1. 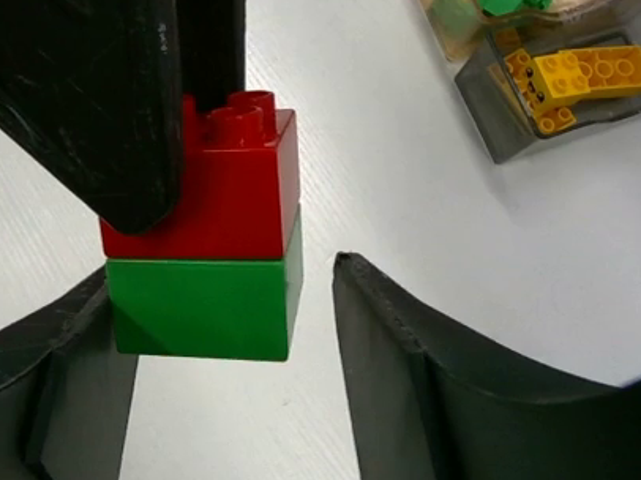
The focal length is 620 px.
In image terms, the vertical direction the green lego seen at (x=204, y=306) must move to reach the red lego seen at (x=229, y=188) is up.
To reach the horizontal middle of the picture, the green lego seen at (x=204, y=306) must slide right.
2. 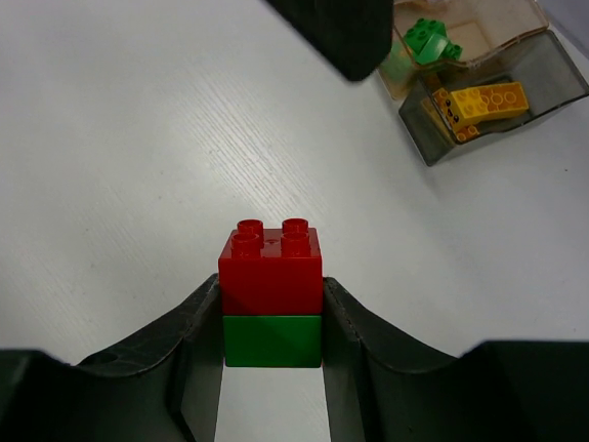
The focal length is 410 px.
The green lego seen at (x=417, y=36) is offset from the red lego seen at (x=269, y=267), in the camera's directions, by 16 cm to the right, 21 cm up and 30 cm forward.
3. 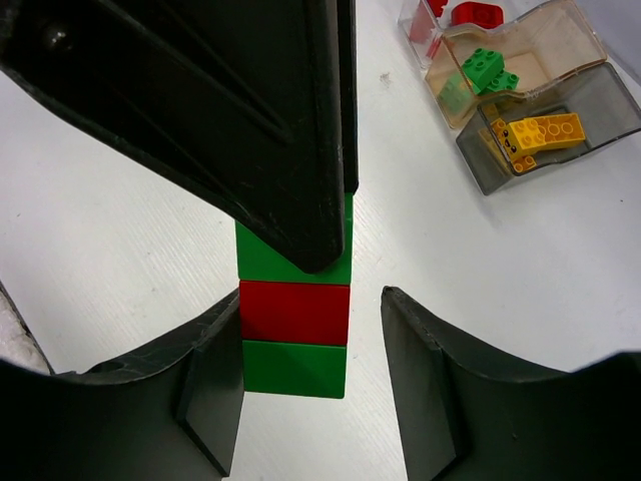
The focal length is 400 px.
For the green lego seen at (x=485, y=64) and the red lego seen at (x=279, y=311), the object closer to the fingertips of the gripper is the red lego.
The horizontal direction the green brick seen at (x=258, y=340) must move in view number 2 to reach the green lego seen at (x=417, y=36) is right.
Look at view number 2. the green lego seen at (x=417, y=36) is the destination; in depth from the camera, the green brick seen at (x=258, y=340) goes farther
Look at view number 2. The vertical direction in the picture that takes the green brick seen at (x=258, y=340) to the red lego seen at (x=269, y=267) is up.
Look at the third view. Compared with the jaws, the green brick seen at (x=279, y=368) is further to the left in the image.
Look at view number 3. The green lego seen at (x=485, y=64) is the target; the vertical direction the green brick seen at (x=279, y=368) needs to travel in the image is up.
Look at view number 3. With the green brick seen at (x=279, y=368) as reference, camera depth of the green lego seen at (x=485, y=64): farther.
